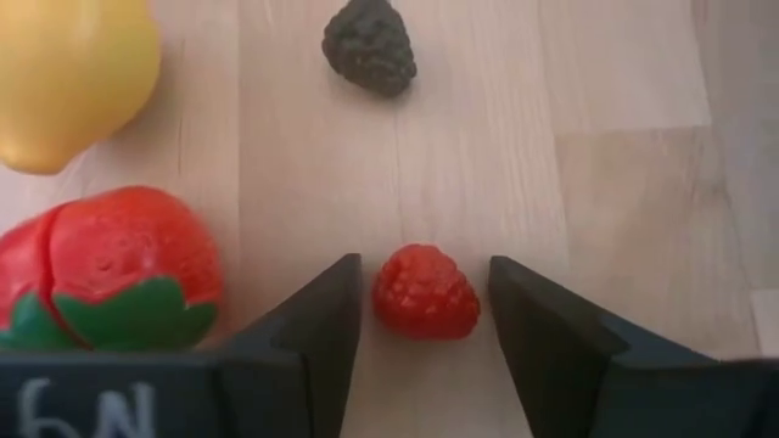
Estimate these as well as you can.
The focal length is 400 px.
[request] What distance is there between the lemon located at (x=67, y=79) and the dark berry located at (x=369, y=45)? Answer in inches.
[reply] approx 2.7 in
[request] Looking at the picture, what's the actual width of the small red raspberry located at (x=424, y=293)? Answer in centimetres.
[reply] 2.6 cm, roughly.
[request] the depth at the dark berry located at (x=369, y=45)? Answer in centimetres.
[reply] About 10.2 cm from the camera.
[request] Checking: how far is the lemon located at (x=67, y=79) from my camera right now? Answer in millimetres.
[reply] Around 88 mm.
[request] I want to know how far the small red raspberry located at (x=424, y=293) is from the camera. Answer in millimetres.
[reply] Around 94 mm.
